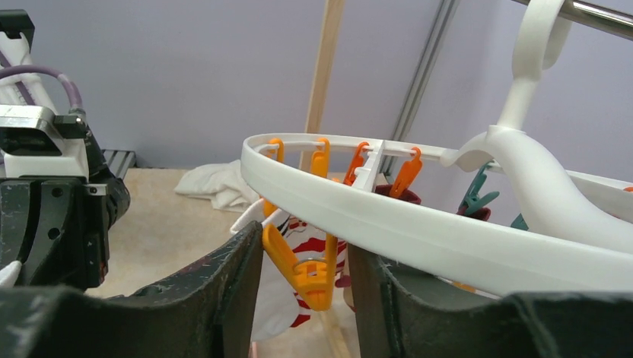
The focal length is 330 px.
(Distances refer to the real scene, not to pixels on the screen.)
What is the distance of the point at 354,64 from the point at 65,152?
2.217 ft

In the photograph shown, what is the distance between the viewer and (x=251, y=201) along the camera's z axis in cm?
75.3

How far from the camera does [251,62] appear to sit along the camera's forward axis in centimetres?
77.5

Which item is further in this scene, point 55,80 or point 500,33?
point 55,80

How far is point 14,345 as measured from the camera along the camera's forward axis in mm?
29

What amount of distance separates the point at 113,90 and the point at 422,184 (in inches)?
31.17

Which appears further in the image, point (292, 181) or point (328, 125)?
point (328, 125)

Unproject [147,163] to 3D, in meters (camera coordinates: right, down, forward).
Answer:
(-0.467, -0.044, 0.904)

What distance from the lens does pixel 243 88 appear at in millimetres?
811

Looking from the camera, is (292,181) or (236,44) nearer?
(292,181)

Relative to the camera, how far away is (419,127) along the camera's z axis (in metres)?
0.896

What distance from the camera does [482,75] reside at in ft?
2.202

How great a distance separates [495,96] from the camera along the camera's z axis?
0.638 m

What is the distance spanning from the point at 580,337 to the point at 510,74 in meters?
0.696

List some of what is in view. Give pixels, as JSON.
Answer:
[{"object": "orange peg", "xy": [307, 270]}]

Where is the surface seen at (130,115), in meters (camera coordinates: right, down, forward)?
(-0.463, -0.159, 0.811)

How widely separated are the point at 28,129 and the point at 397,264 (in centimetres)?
29.3

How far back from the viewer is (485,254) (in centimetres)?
8.5
